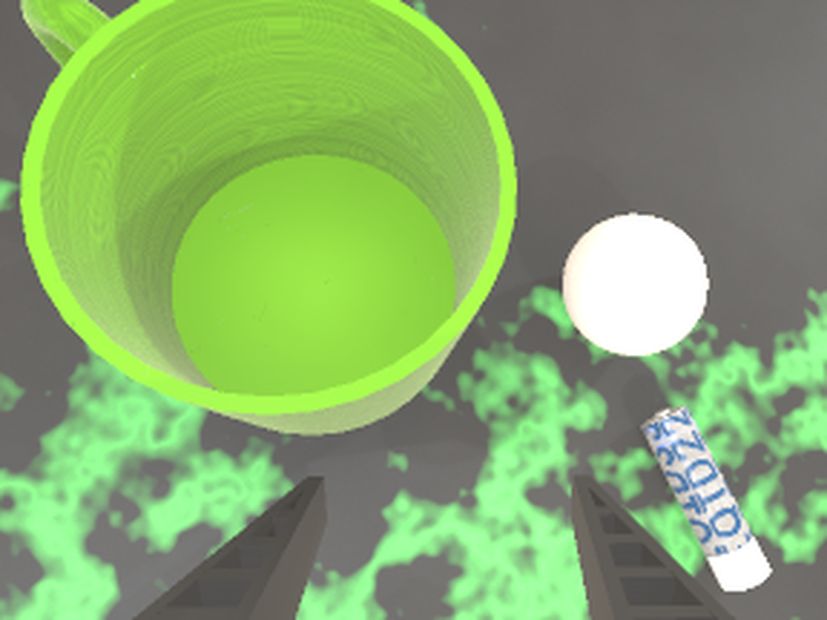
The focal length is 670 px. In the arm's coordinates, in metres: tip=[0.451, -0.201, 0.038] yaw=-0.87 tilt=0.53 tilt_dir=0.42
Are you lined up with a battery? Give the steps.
Battery: pixel (704, 500)
Spot straight below the gripper: (442, 495)
Gap right in the image: about 0.071 m
Gap up in the image: about -0.002 m
Image right, in the arm's axes = (cos(yaw), sin(yaw)) = (cos(-0.87), sin(-0.87)) = (0.645, -0.764)
Image up, in the arm's axes = (-sin(yaw), cos(yaw)) = (0.764, 0.645)
Move = gap right * image right + gap up * image up = 0.071 * (0.645, -0.764) + (-0.002) * (0.764, 0.645) = (0.044, -0.056) m
New position = tip + move = (0.451, -0.201) + (0.044, -0.056) = (0.495, -0.257) m
Distance to move = sqrt(0.044^2 + (-0.056)^2) = 0.071 m
Lined up (within 0.02 m)? 0.071 >= 0.02, so no
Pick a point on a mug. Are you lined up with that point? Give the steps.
Mug: pixel (265, 193)
Spot straight below the gripper: (442, 495)
Gap right in the image: about -0.053 m
Gap up in the image: about 0.086 m
Image right, in the arm's axes = (cos(yaw), sin(yaw)) = (cos(-0.87), sin(-0.87)) = (0.645, -0.764)
Image up, in the arm's axes = (-sin(yaw), cos(yaw)) = (0.764, 0.645)
Move = gap right * image right + gap up * image up = -0.053 * (0.645, -0.764) + 0.086 * (0.764, 0.645) = (0.032, 0.096) m
New position = tip + move = (0.451, -0.201) + (0.032, 0.096) = (0.483, -0.105) m
Distance to move = sqrt(0.032^2 + 0.096^2) = 0.101 m
Lined up (within 0.02 m)? 0.101 >= 0.02, so no
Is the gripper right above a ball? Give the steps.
Ball: pixel (636, 285)
Spot straight below the gripper: (442, 495)
Gap right in the image: about 0.045 m
Gap up in the image: about 0.052 m
Image right, in the arm's axes = (cos(yaw), sin(yaw)) = (cos(-0.87), sin(-0.87)) = (0.645, -0.764)
Image up, in the arm's axes = (-sin(yaw), cos(yaw)) = (0.764, 0.645)
Move = gap right * image right + gap up * image up = 0.045 * (0.645, -0.764) + 0.052 * (0.764, 0.645) = (0.069, -0.001) m
New position = tip + move = (0.451, -0.201) + (0.069, -0.001) = (0.520, -0.202) m
Distance to move = sqrt(0.069^2 + (-0.001)^2) = 0.069 m
Lined up (within 0.02 m)? 0.069 >= 0.02, so no
